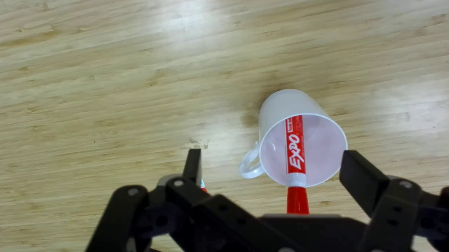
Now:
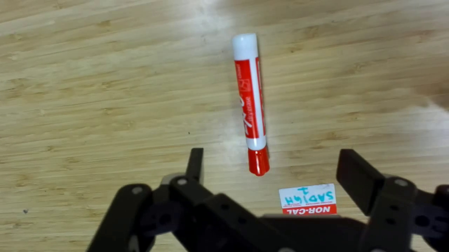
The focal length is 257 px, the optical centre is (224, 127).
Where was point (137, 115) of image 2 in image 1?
[54, 128]
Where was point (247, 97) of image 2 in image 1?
moved
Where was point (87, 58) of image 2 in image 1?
[11, 88]
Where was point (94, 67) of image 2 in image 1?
[17, 95]
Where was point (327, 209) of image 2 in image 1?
hidden
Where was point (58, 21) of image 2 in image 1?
out of view
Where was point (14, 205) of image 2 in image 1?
out of view
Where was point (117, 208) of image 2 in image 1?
on the gripper
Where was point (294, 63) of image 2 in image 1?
[154, 89]
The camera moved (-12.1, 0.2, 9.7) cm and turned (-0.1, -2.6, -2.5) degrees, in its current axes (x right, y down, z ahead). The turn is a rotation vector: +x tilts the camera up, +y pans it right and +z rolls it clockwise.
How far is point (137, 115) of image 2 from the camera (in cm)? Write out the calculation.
Same point in image 1: (54, 128)
Lens distortion: small
Corrected for the turn = (54, 128) rotated by (0.1, 2.6, 2.5) degrees = (70, 121)
Parallax in x = 70 - 137 = -67 px
Pixels from centre = 70 - 224 = -154 px
Depth = (focal length · move right - pixels from centre · move ahead) / parallax = (257 · (-12.1) - (-154) · 9.7) / (-67) = (-3109.7 - (-1493.8)) / (-67) = -1615.9 / (-67) = 24.1 cm
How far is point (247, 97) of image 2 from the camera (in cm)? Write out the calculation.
Same point in image 1: it moved, so can't triangulate
Estimated depth ≈ 20.1 cm
